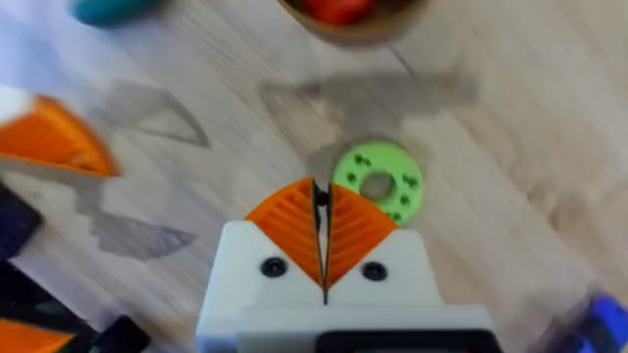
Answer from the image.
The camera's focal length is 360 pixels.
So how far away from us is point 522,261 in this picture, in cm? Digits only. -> 39.3
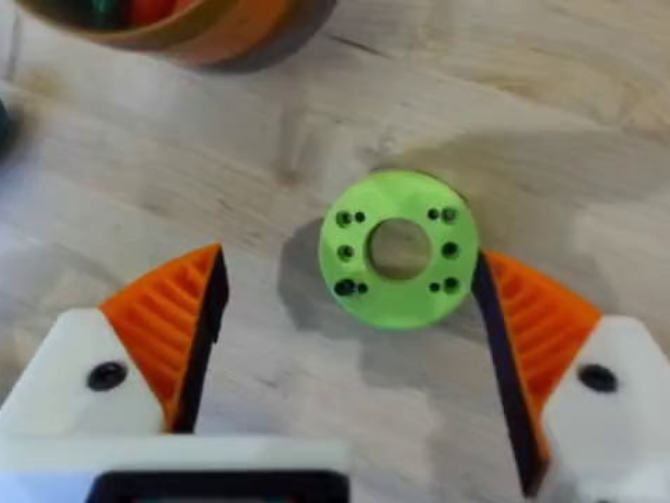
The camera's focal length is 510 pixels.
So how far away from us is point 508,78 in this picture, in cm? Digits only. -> 28.1
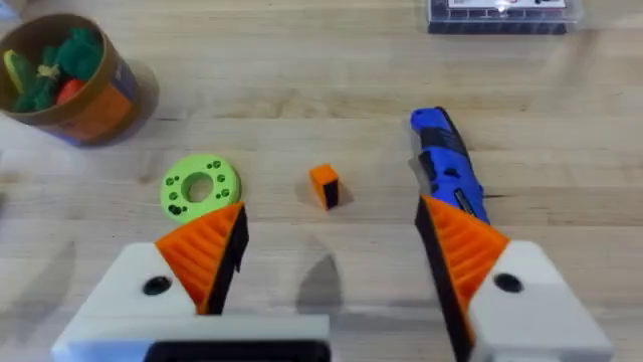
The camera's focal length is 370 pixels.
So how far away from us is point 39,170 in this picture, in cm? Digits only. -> 46.5
